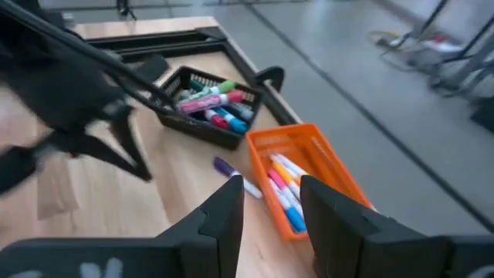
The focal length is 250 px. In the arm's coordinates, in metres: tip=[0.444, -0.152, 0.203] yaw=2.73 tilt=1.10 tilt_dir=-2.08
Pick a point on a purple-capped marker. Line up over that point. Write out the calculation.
Purple-capped marker: pixel (225, 167)
Where the gripper would land: below the image
Error right in the image ≈ -0.008 m
Error up in the image ≈ 0.153 m
Image right, in the arm's axes = (cos(yaw), sin(yaw)) = (cos(2.73), sin(2.73)) = (-0.916, 0.400)
Image up, in the arm's axes = (-sin(yaw), cos(yaw)) = (-0.400, -0.916)
Move = error right · image right + error up · image up = -0.008 · (-0.916, 0.400) + 0.153 · (-0.400, -0.916) = (-0.054, -0.143) m
Goal = tip + move = (0.444, -0.152) + (-0.054, -0.143) = (0.390, -0.295) m
Length of the move = √((-0.054)² + (-0.143)²) = 0.153 m
Already lined up (within 0.02 m)? 0.153 ≥ 0.02, so no
